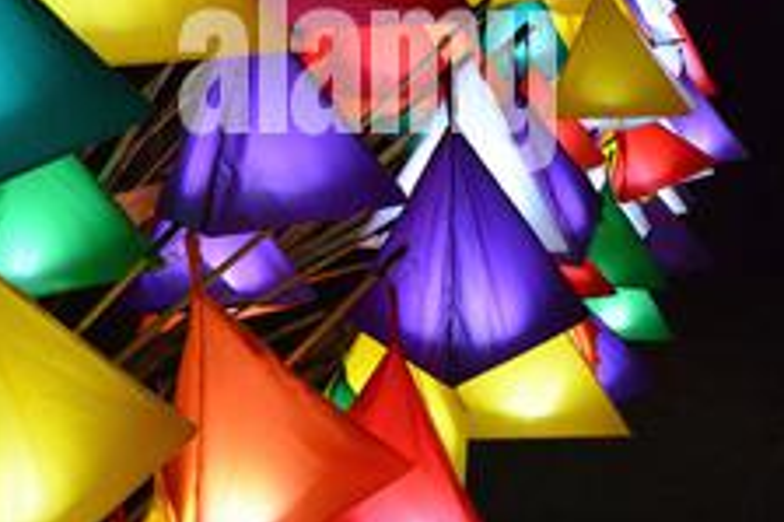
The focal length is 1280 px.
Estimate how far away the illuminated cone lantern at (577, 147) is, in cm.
702.5
